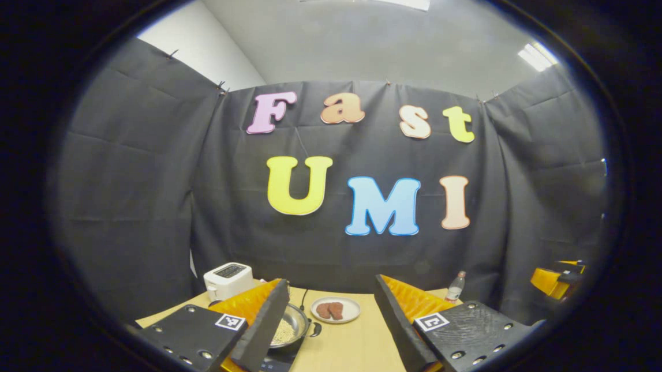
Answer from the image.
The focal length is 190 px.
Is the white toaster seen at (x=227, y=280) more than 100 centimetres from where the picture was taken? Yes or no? No.
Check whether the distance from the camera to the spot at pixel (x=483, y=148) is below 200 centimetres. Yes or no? Yes.
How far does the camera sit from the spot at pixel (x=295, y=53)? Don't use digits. One hundred seventy centimetres.
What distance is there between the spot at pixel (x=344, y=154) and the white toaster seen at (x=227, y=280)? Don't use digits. Eighty-three centimetres.
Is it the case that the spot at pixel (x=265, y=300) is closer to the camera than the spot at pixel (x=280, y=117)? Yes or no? Yes.
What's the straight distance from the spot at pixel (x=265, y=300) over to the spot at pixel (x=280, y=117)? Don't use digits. One hundred four centimetres.
